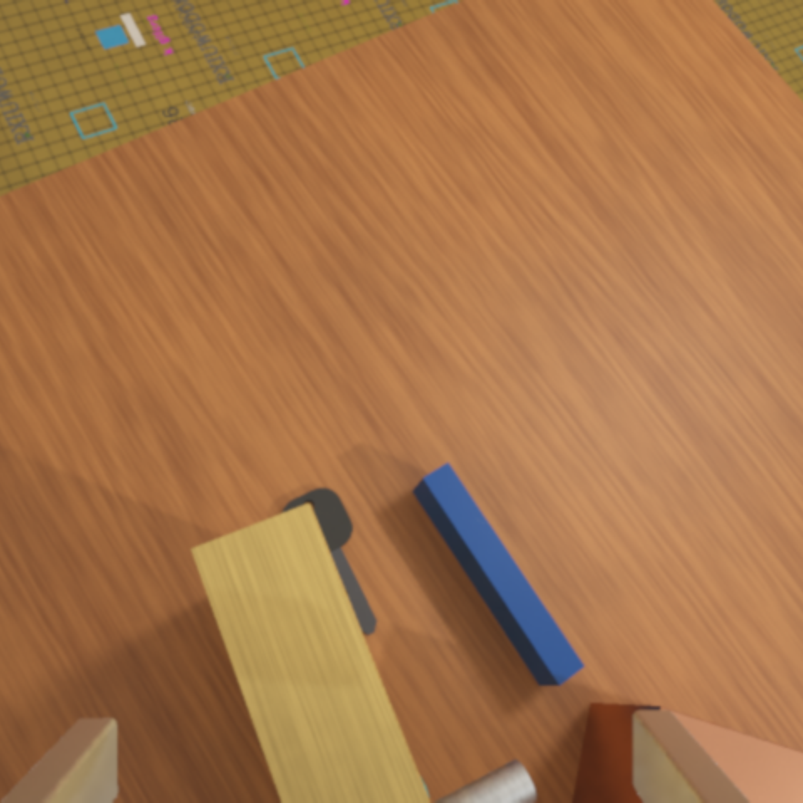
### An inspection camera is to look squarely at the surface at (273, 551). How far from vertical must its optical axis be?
0°

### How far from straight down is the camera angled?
22°

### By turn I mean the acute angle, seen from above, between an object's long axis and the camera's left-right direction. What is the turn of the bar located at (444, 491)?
56°

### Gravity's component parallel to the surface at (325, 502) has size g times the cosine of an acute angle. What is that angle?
90°

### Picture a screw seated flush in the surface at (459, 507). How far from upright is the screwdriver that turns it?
0°

